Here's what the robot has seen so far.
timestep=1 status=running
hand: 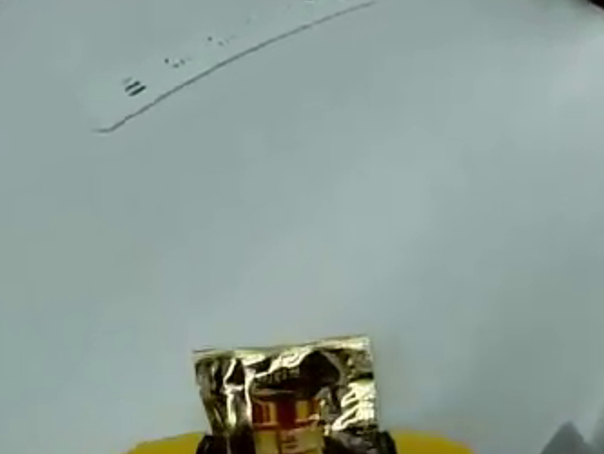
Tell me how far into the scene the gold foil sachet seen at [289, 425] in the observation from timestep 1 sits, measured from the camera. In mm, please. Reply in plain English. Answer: From where the picture was taken, the gold foil sachet seen at [289, 425] in the observation from timestep 1 is about 109 millimeters away.
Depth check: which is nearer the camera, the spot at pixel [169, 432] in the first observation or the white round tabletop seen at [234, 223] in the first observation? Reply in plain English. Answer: Between the spot at pixel [169, 432] in the first observation and the white round tabletop seen at [234, 223] in the first observation, the one that comes first in depth is the spot at pixel [169, 432] in the first observation.
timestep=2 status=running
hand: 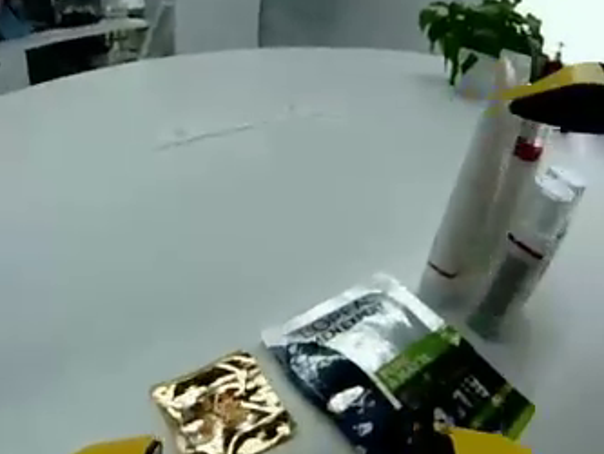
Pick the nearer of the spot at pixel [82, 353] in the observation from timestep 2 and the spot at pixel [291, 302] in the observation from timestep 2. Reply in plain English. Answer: Out of the spot at pixel [82, 353] in the observation from timestep 2 and the spot at pixel [291, 302] in the observation from timestep 2, closest to the camera is the spot at pixel [82, 353] in the observation from timestep 2.
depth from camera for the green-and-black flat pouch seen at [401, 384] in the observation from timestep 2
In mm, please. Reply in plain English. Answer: The green-and-black flat pouch seen at [401, 384] in the observation from timestep 2 has a depth from the camera of 213 millimeters.
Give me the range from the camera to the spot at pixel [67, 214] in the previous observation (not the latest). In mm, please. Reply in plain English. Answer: The spot at pixel [67, 214] in the previous observation (not the latest) has a depth from the camera of 192 millimeters.
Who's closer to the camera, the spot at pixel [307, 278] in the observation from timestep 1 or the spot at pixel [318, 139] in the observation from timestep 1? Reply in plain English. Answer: Looking at the spot at pixel [307, 278] in the observation from timestep 1 and the spot at pixel [318, 139] in the observation from timestep 1, the camera sits closer to the spot at pixel [307, 278] in the observation from timestep 1.
